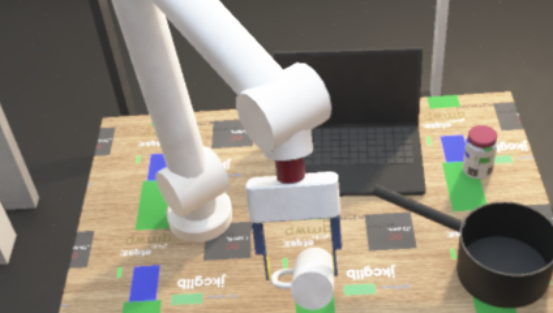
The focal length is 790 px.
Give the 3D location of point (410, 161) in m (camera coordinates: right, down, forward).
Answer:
(0.276, 0.010, 1.624)

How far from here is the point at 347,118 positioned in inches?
67.02

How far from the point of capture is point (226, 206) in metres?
1.538

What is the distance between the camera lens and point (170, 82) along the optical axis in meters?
1.341

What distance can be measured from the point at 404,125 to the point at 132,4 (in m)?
0.699

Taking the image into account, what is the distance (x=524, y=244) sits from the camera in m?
1.452

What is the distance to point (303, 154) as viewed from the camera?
1165 millimetres

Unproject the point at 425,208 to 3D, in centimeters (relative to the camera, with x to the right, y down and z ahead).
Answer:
(26.6, 9.2, 139.8)

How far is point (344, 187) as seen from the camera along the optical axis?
158.4cm

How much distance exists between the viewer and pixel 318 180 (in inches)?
46.84

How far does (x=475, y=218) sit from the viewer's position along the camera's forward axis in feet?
4.655

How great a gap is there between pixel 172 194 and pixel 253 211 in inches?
11.68

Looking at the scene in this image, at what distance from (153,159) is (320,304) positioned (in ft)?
2.069

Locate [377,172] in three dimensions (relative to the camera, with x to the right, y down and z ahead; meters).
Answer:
(0.207, 0.034, 1.607)

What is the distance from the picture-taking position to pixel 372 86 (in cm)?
165.4
